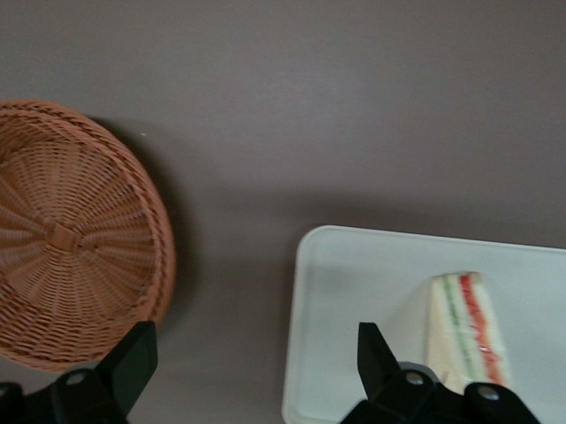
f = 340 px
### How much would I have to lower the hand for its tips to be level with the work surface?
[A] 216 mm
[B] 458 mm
A

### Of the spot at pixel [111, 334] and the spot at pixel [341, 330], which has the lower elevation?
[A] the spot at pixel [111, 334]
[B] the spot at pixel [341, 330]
B

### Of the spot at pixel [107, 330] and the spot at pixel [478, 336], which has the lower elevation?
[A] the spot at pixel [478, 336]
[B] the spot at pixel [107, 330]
B

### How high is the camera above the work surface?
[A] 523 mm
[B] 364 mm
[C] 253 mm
B

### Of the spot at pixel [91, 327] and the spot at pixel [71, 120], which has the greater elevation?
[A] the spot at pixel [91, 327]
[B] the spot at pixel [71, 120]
B

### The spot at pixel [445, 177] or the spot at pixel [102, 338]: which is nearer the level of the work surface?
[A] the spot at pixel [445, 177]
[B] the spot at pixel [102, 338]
A

